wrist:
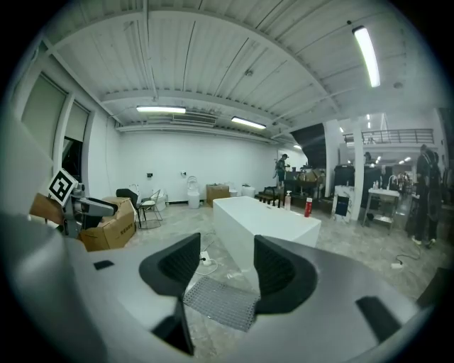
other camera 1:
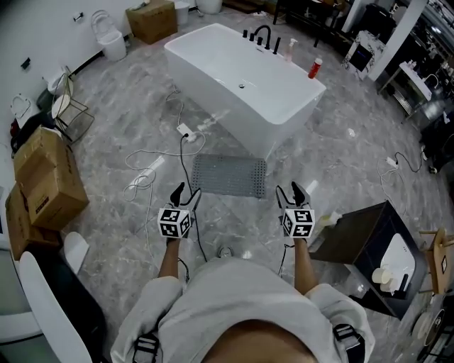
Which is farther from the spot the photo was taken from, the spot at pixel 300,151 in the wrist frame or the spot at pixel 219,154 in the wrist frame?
The spot at pixel 300,151 in the wrist frame is the farther one.

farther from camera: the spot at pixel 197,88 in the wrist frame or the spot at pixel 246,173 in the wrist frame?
That's the spot at pixel 246,173 in the wrist frame.

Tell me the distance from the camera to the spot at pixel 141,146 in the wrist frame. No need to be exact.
Looks like 2.9 metres.

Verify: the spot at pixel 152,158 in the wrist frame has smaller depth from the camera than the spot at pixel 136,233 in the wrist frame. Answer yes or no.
No

